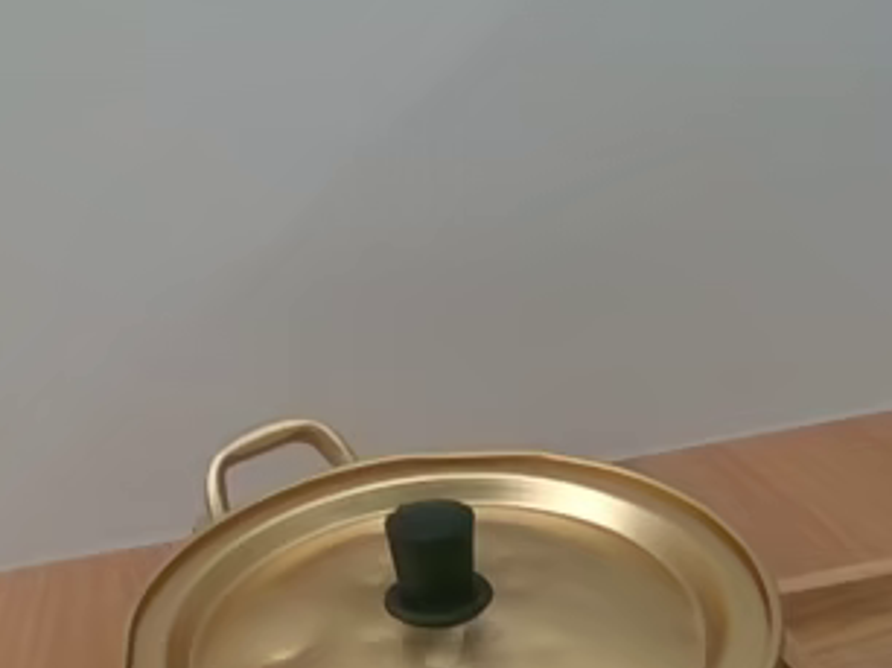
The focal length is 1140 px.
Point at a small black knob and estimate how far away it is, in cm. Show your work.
Pixel: (435, 564)
Endpoints: (438, 500), (438, 628)
Apparent span = 628 - 500 = 128 px
Real span ≈ 3.2 cm
Depth = focal length * real span / apparent span = 1140 * 3.2 / 128 = 28.5 cm
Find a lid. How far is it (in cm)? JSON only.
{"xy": [566, 599], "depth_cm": 29.1}
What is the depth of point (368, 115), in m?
0.44
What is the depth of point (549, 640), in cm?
27.5
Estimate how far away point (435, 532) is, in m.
0.28
